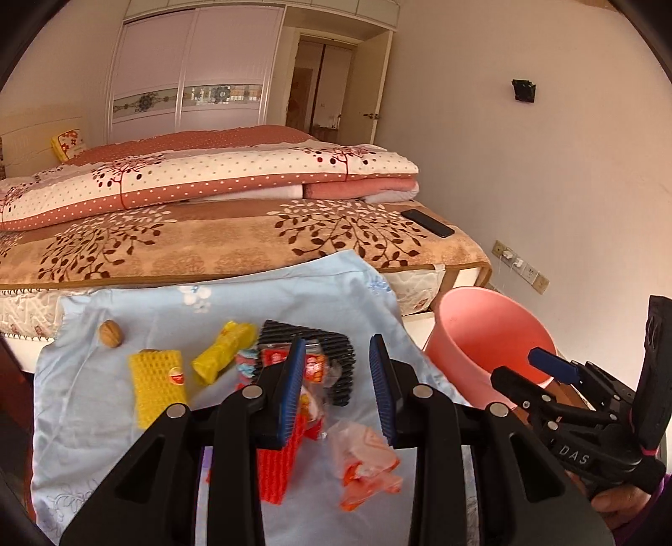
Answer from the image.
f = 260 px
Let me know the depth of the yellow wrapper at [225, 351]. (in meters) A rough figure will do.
0.24 m.
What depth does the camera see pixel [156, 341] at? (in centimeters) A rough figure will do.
25 cm, roughly.
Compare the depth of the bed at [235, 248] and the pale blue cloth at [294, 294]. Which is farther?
That's the bed.
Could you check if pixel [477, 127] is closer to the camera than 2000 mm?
Yes
